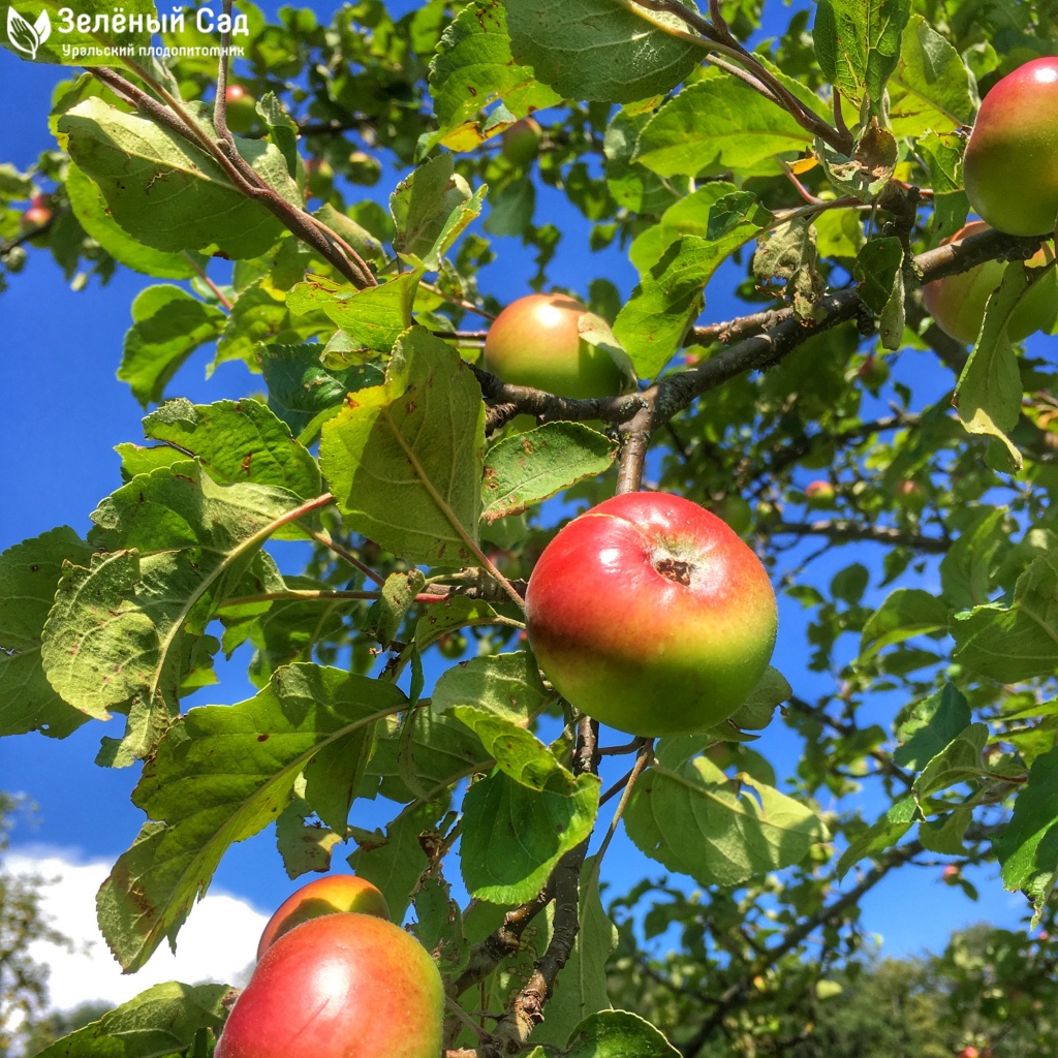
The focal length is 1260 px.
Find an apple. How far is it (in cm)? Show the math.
Location: (651, 615)
Edge pixels: (542, 554), (758, 678)
Size in pixels = √((758 − 542)² + (678 − 554)²) = 249 px
Real size ≈ 6.7 cm
Distance = focal length × real size ÷ size in pixels = 1260 × 6.7 ÷ 249 = 33.9 cm
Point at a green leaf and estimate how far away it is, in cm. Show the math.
Location: (230, 791)
Edge pixels: (99, 925), (349, 673)
Size in pixels = √((349 − 99)² + (925 − 673)²) = 355 px
Real size ≈ 10.2 cm
Distance = focal length × real size ÷ size in pixels = 1260 × 10.2 ÷ 355 = 36.2 cm
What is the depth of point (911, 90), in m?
0.486
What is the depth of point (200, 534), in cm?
37.2
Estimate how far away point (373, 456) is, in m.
0.354
